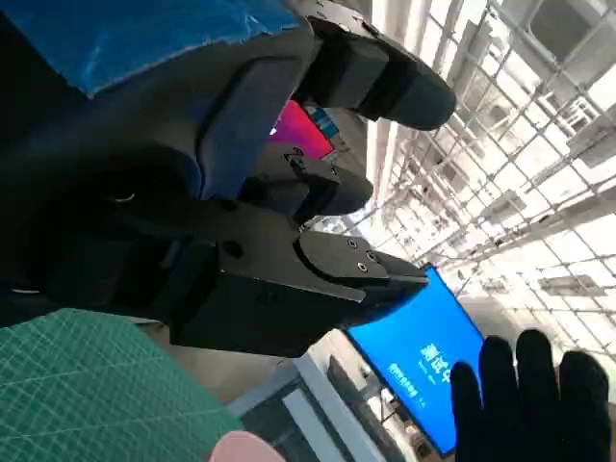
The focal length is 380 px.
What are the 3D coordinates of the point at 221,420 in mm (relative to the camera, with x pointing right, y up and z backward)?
(-117, -257, -516)

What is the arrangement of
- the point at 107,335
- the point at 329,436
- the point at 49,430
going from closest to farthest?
the point at 49,430 → the point at 107,335 → the point at 329,436

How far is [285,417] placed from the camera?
3.310 feet

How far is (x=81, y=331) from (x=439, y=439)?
105.1 centimetres

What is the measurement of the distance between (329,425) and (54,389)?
32.49 inches

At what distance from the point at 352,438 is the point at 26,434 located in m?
0.871

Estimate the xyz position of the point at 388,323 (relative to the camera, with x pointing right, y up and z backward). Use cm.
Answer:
(25.0, -27.7, -115.8)

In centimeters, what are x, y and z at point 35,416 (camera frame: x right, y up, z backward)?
(-19.8, -13.3, -27.3)

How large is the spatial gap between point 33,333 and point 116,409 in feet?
0.338

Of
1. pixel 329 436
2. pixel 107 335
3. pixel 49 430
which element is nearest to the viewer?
pixel 49 430

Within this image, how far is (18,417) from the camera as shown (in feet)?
0.860

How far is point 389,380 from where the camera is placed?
3.672 ft

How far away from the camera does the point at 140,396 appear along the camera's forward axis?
39.3 cm

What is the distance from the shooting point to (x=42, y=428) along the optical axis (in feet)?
0.892

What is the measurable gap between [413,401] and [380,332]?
21.7cm

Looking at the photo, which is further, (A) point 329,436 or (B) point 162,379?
(A) point 329,436

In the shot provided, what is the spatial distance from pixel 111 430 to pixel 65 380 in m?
0.059

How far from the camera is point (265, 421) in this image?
40.05 inches

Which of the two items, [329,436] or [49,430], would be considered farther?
[329,436]

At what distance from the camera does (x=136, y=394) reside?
389mm

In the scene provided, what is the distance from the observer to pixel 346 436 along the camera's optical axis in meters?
0.973

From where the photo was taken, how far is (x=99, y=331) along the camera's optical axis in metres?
0.399

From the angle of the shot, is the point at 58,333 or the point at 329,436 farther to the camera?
the point at 329,436
